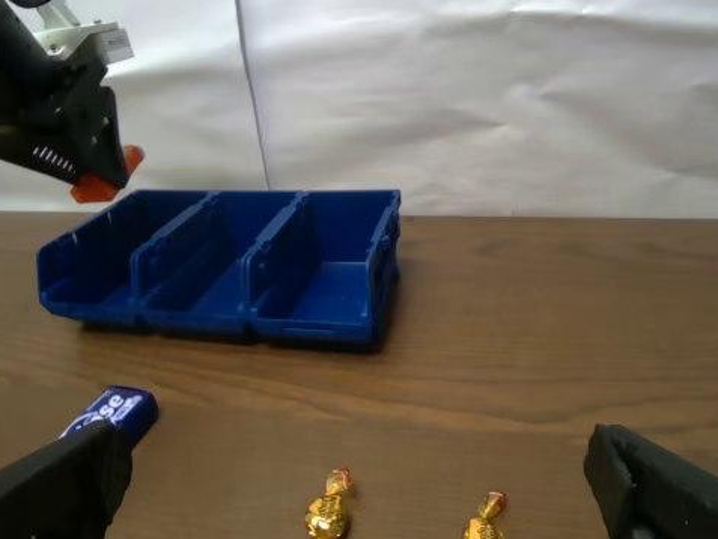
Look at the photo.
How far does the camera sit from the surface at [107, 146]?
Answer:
The surface at [107, 146] sits about 38.2 cm away.
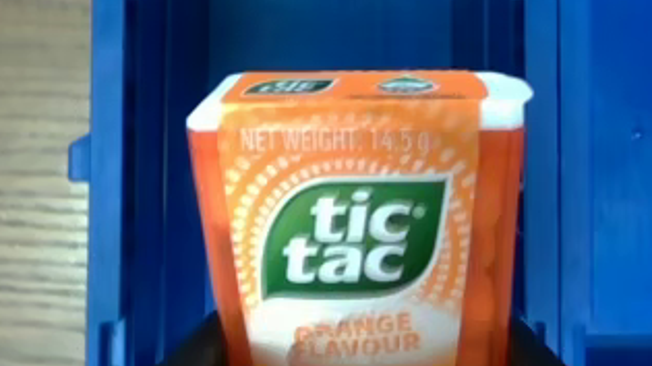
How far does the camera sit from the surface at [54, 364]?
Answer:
The surface at [54, 364] sits about 22.4 cm away.
